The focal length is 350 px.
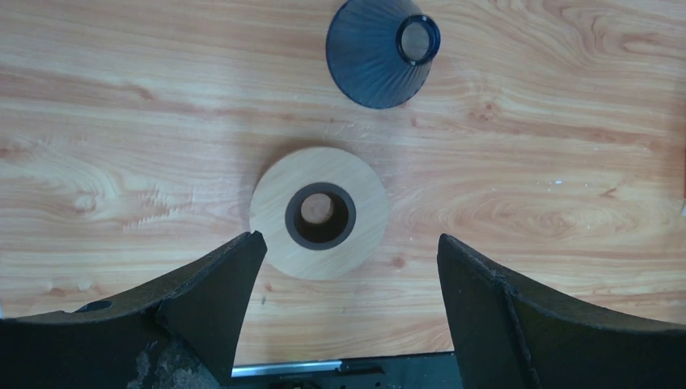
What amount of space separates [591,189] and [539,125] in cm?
11.0

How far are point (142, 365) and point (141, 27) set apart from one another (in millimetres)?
272

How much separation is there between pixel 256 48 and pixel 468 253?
24.0 cm

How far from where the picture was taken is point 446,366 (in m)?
0.416

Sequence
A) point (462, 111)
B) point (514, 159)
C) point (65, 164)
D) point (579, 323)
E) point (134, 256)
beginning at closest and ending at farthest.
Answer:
1. point (579, 323)
2. point (65, 164)
3. point (134, 256)
4. point (462, 111)
5. point (514, 159)

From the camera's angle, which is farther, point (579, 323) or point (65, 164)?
point (65, 164)

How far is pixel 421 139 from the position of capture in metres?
0.331

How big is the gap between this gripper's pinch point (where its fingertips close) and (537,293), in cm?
8.0

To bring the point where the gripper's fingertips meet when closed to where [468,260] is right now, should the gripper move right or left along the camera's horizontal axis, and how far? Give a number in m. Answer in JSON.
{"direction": "right", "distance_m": 0.039}

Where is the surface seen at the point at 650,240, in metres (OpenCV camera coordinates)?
(0.381, 0.054, 0.438)

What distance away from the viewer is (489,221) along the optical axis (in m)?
0.374

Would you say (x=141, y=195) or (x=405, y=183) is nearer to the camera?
(x=141, y=195)

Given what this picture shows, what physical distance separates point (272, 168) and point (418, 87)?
148mm

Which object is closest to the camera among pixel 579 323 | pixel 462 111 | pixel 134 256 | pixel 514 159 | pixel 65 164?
pixel 579 323

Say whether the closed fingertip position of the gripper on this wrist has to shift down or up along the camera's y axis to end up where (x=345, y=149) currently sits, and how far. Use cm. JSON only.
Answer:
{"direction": "up", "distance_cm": 6.1}

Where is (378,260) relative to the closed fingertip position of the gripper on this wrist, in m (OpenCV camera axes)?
(0.032, 0.046, 0.208)

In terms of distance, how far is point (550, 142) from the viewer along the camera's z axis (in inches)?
14.32

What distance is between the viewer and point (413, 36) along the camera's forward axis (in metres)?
0.229

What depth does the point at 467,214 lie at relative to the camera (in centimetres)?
36.6

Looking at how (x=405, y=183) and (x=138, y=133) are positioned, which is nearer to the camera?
(x=138, y=133)

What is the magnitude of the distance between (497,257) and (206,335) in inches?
14.17

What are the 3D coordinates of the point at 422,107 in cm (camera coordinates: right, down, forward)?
(6.8, -8.3, 32.2)

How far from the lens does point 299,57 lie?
286mm

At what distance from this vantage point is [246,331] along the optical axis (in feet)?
1.132

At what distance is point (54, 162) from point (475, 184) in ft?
1.208

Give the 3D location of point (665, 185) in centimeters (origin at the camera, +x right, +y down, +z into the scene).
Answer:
(38.2, -1.4, 41.8)

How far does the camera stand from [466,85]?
326 mm
